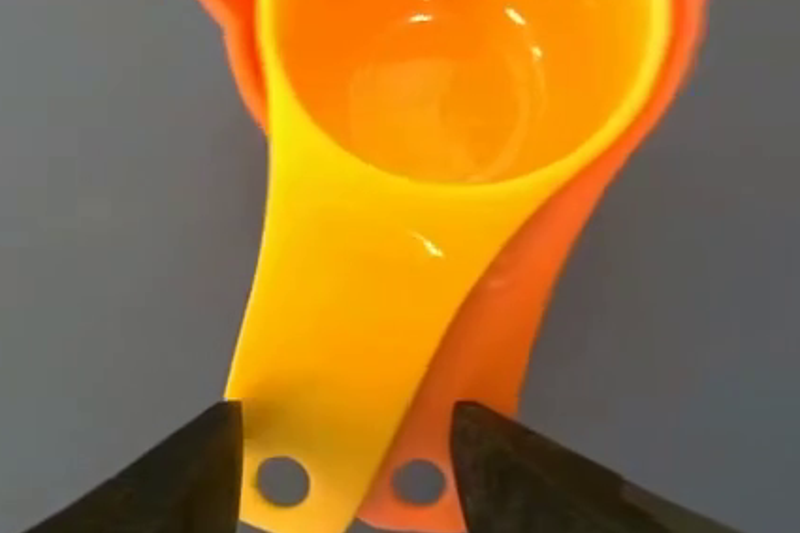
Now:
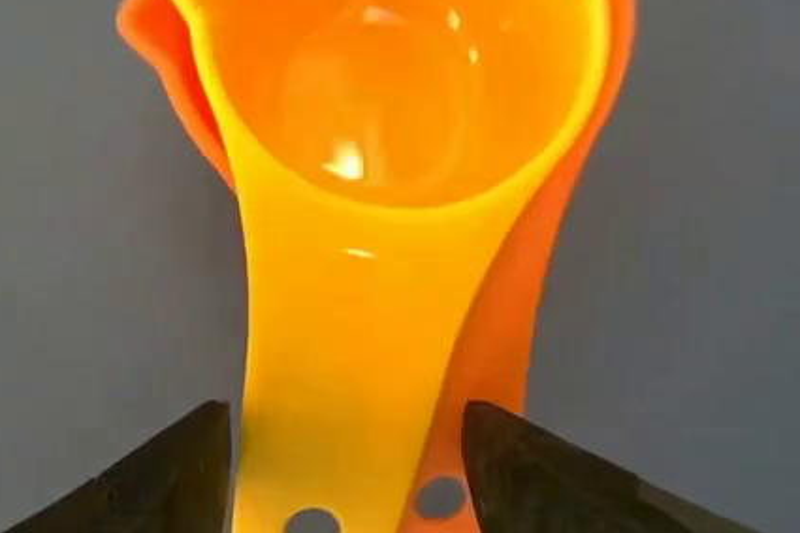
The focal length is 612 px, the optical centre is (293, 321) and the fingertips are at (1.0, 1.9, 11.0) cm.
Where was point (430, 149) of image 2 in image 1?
[481, 139]
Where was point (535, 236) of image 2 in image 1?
[557, 231]
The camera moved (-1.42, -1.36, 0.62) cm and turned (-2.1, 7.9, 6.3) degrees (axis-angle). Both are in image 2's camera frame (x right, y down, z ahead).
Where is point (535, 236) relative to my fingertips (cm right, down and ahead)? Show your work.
Match in image 1: (557, 231)
Lens distortion: small
Without the rotation = (557, 231) rotated by (2.1, -7.9, -6.3) degrees = (452, 190)
Shift in x = 452 − 535 = -83 px
Pixels from centre = 452 − 293 = 159 px
Depth = (focal length × move right − pixels from centre × move ahead) / shift = (612 × (-1.42) − 159 × 0.62) / (-83) = (-869.04 − 98.58) / (-83) = -967.62 / (-83) = 11.7 cm
Right of the camera = (x − centre x) × depth / focal length = (535 − 293) × 11.7 / 612 = 4.6 cm
Down from the camera = (y − centre y) × depth / focal length = (236 − 321) × 11.7 / 612 = -1.6 cm
From the fingertips = (right, down, depth) − fingertips = (4.6, -1.6, 11.7) − (1.0, 1.9, 11.0) = (3.6, -3.5, 0.7) cm
Between the fingers? no
